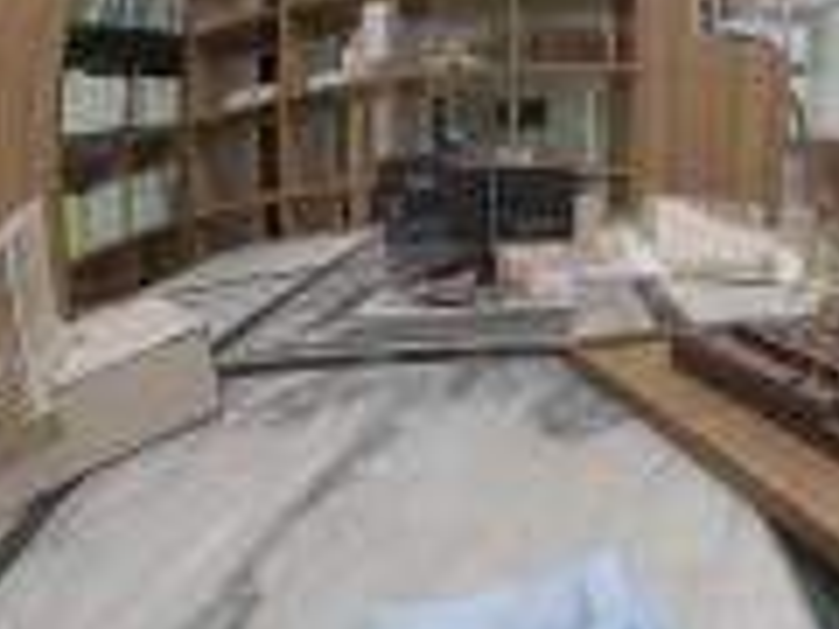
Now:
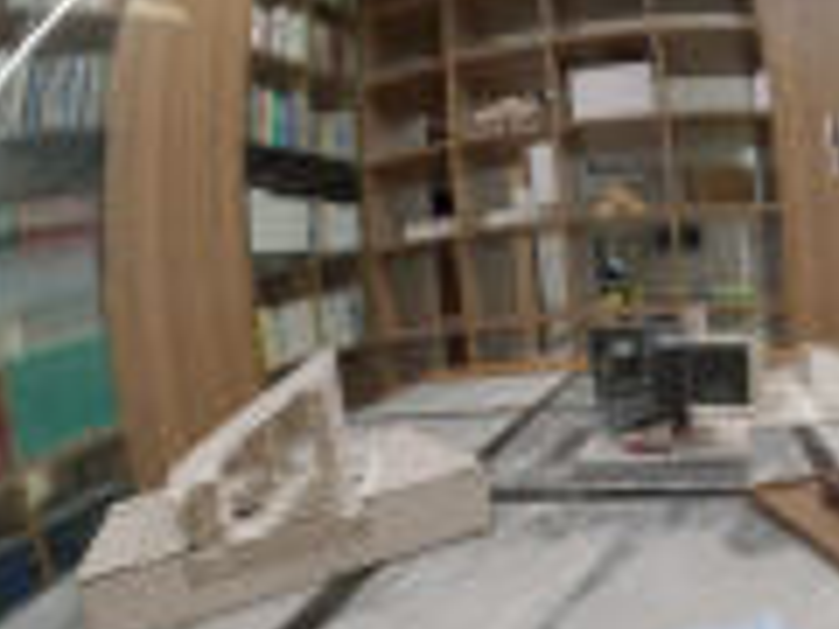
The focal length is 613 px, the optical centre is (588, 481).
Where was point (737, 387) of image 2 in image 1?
[558, 221]
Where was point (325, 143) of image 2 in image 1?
[153, 17]
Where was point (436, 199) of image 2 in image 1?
[263, 66]
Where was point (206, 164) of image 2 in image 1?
[28, 51]
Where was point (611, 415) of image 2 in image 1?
[402, 264]
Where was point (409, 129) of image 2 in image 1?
out of view
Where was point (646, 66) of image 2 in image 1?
out of view
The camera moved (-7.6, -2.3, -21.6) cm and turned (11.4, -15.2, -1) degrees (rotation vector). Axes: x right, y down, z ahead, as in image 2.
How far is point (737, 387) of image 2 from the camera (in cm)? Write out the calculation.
Match in image 1: (558, 221)
Lens distortion: too large to triangulate
Depth by eye ≈ 93.5 cm
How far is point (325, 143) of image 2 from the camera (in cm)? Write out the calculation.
Match in image 1: (153, 17)
Lens distortion: too large to triangulate
Depth by eye ≈ 254.4 cm
